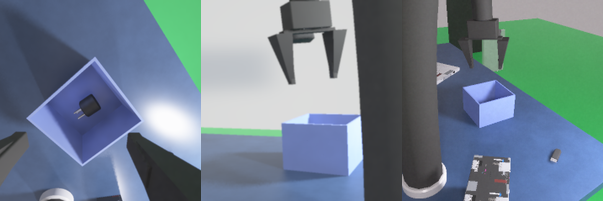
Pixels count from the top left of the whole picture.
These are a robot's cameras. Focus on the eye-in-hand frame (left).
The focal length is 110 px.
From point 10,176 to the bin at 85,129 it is 22.1 centimeters.
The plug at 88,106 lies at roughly 18.7 centimeters from the camera.
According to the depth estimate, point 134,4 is 19.0 centimeters from the camera.
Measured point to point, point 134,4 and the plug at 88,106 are 18.5 centimeters apart.
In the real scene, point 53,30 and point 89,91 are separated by 12.1 centimeters, point to point.
